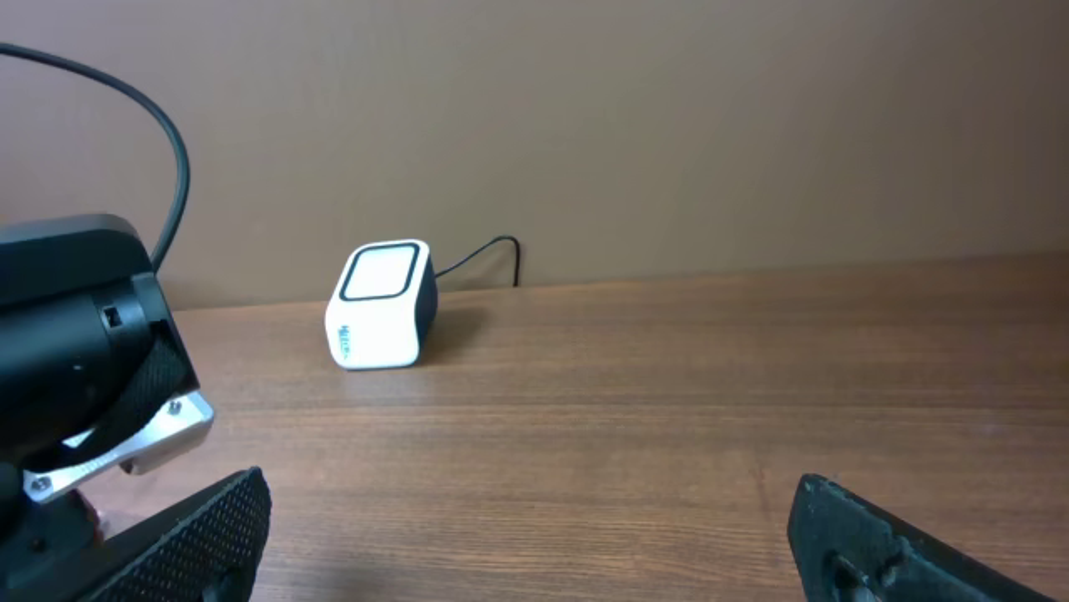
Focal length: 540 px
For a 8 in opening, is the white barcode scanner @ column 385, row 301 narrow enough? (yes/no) yes
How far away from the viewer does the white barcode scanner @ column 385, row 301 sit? 50.4 cm
